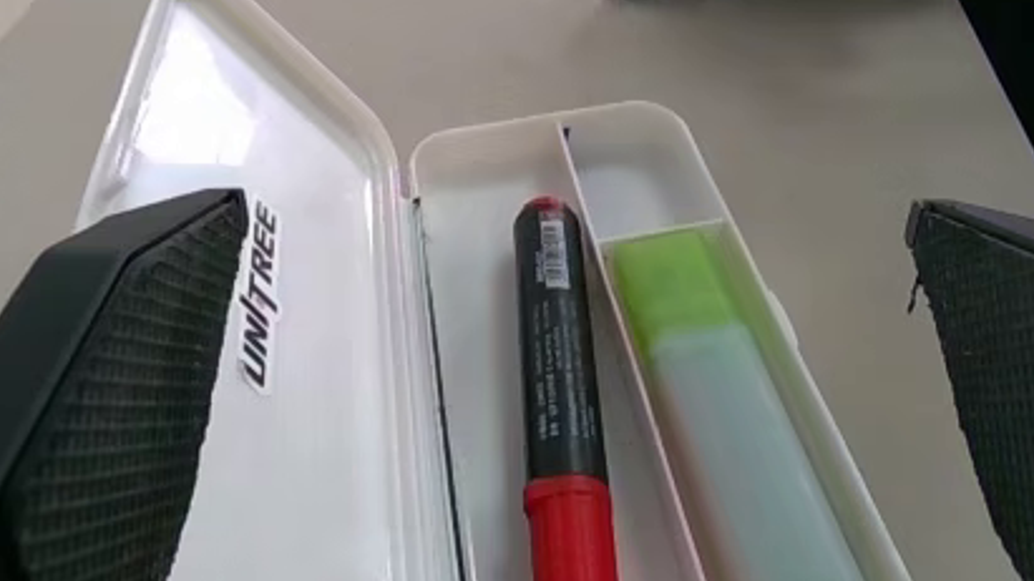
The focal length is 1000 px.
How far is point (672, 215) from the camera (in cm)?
29.0
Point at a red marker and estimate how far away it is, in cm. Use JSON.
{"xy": [567, 501], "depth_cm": 19.9}
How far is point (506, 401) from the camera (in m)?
0.237
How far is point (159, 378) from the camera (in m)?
0.079
